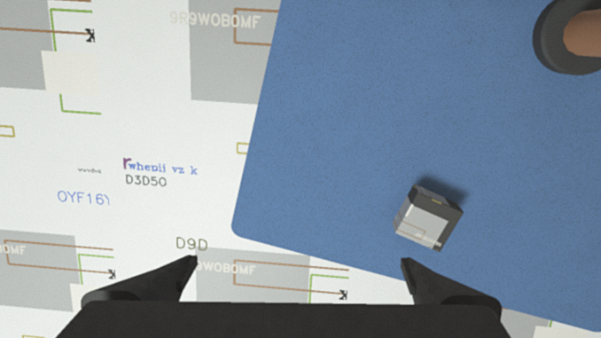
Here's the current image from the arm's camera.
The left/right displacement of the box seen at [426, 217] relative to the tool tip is 0.137 m right.
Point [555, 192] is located 0.404 m from the end effector's fingertips.
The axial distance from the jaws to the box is 0.239 m.
